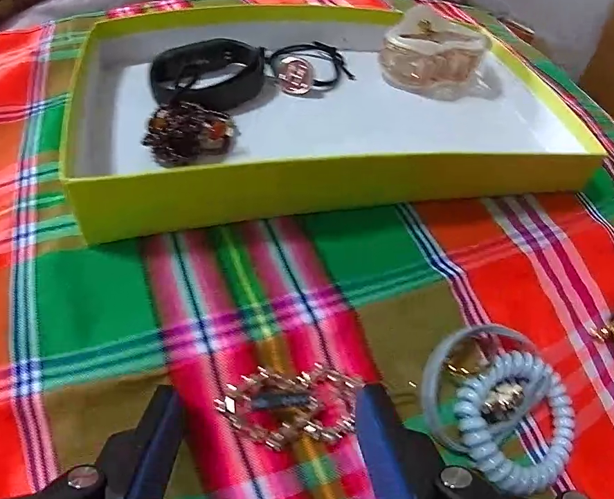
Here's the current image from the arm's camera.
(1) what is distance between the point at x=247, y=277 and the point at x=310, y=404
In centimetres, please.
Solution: Roughly 5.1 centimetres.
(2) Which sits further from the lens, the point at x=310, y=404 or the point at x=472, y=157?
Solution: The point at x=472, y=157.
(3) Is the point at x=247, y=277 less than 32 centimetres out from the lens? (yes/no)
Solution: Yes.
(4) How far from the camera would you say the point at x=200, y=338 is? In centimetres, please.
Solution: Roughly 13.4 centimetres.
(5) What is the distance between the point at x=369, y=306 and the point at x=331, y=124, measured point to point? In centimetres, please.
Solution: Roughly 10.6 centimetres.
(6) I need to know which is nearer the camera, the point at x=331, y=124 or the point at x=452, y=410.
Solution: The point at x=452, y=410.
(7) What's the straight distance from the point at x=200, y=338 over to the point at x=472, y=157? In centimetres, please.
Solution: Roughly 13.2 centimetres.
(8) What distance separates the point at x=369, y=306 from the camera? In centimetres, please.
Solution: Roughly 15.2 centimetres.
